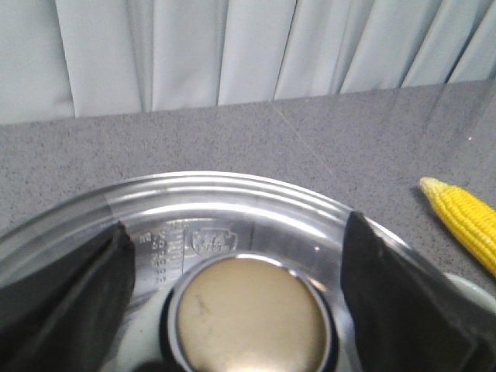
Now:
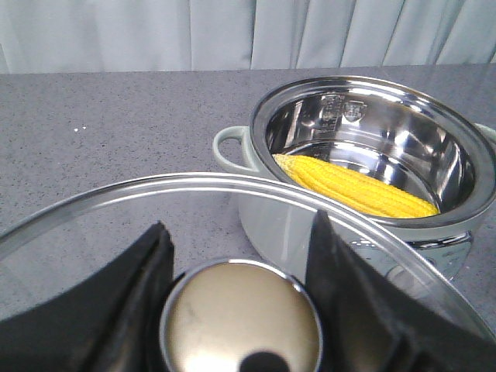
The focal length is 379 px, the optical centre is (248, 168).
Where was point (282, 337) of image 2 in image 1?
moved
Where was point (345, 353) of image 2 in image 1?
on the gripper
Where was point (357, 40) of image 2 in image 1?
[236, 69]
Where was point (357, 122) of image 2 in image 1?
hidden
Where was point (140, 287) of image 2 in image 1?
on the gripper
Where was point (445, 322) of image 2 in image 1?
on the gripper
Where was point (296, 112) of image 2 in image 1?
hidden
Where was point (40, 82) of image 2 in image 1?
out of view
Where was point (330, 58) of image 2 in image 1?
[202, 95]
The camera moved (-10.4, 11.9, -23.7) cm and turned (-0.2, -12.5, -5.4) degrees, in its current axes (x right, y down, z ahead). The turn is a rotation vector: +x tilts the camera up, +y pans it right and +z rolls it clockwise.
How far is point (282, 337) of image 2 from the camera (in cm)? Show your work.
In image 1: it moved, so can't triangulate
Estimated depth ≈ 9.1 cm
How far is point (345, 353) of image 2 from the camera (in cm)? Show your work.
In image 1: it moves with the camera, so can't triangulate
Estimated depth ≈ 9.0 cm
